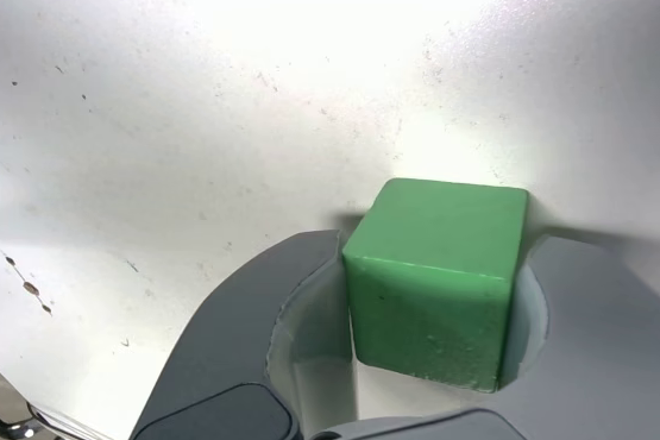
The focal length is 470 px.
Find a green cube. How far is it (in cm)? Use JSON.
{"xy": [432, 253], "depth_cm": 10.4}
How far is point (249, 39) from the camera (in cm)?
12.8
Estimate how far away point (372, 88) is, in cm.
12.3
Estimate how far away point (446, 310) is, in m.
0.104
